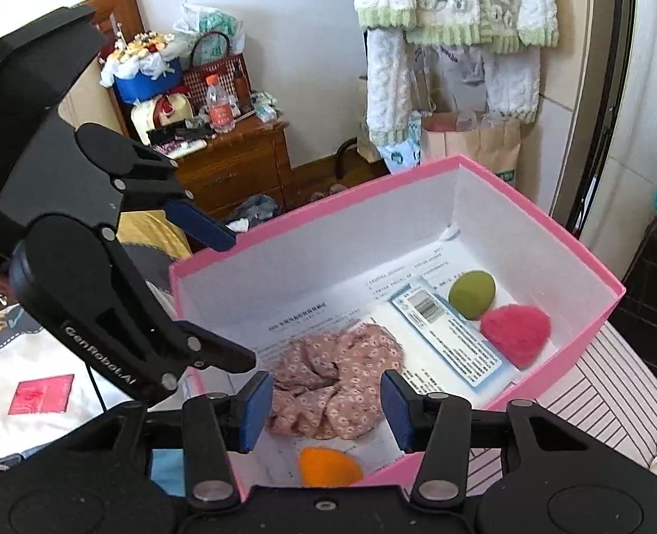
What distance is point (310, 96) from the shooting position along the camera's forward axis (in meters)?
1.412

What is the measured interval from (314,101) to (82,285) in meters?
1.473

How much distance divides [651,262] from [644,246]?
0.039 metres

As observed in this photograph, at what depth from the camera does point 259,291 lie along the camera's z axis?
0.338 meters

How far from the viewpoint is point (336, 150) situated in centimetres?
162.6

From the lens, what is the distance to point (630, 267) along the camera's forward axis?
71.8 centimetres

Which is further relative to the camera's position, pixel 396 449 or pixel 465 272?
pixel 465 272

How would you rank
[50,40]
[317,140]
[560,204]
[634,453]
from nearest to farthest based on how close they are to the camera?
[50,40] → [634,453] → [560,204] → [317,140]

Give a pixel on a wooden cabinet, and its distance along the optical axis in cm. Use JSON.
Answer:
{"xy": [227, 164], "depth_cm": 105.5}

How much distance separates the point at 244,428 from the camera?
98 mm

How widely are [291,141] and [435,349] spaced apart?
53.63 inches

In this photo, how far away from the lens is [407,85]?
2.969 feet

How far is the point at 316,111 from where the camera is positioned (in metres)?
1.467

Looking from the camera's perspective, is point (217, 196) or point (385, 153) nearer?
point (217, 196)

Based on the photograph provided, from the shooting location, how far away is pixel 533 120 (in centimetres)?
106.0

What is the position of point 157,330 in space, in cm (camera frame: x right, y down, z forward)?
(-7.1, 2.5, 14.7)

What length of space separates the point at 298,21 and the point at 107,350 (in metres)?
1.421

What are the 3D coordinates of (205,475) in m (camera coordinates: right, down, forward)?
(-0.022, 0.037, 0.059)
